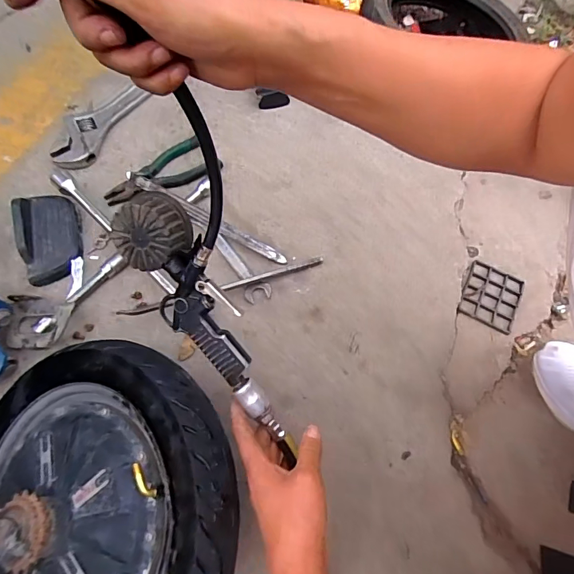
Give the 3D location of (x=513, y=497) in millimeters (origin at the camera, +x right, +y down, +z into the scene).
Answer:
(290, 269, 545)

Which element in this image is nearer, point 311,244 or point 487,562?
point 487,562

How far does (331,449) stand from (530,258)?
45.3 centimetres

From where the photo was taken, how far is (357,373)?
59.6 cm

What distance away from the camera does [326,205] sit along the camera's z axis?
69.4 centimetres

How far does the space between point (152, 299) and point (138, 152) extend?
26.9 cm

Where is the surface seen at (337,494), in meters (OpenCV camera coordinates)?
(0.064, 0.266, 0.547)

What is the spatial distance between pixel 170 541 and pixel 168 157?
1.853 ft

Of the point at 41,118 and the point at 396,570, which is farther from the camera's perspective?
the point at 41,118

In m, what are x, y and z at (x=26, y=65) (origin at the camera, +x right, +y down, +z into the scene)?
(-0.463, -0.394, 0.759)

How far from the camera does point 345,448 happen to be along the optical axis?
56.2cm

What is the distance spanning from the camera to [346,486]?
54.9 cm

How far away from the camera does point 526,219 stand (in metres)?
0.74

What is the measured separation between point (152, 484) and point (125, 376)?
0.348ft

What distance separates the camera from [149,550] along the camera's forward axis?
37.9cm

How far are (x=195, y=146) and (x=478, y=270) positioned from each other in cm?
50.9

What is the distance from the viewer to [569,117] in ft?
0.93

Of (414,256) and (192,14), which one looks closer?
(192,14)

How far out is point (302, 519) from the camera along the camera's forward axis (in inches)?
12.74

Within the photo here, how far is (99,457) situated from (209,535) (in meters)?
0.13

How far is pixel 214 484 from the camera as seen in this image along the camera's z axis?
370 mm

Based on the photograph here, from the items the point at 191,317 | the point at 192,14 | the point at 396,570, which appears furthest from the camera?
the point at 396,570

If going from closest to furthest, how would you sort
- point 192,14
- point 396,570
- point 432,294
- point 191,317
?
point 192,14
point 191,317
point 396,570
point 432,294
